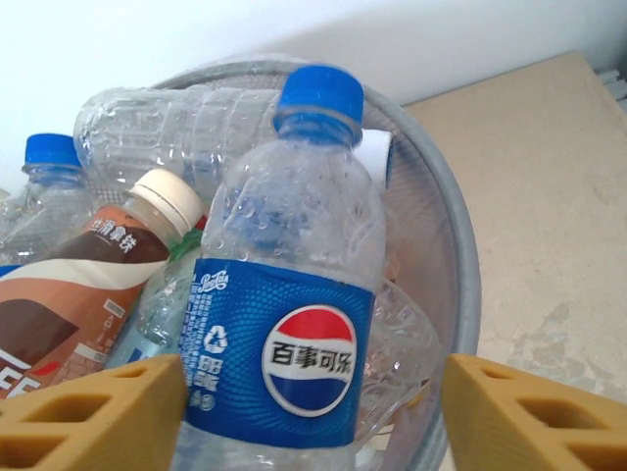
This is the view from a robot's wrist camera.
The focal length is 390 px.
Input: If a sensor reports each object's distance from the lens in meters, which reading would be higher, the blue label seen at (275, 338) or the orange-brown labelled bottle seen at (66, 303)?
Options: the blue label | the orange-brown labelled bottle
Output: the orange-brown labelled bottle
Input: Suppose the orange-brown labelled bottle seen at (66, 303) and the blue label seen at (275, 338) swapped spots. In the image, which side of the blue label seen at (275, 338) would the orange-brown labelled bottle seen at (66, 303) then be on: left or right?
Options: right | left
Output: right
Input: Would a robot that believes the orange-brown labelled bottle seen at (66, 303) is further left than the blue-capped bottle seen at (288, 277) in this view be mistaken?
Options: no | yes
Output: no
Input: A rope from the camera is just long enough to reach the blue label seen at (275, 338). Would it reach the orange-brown labelled bottle seen at (66, 303) too?
Options: no | yes
Output: no
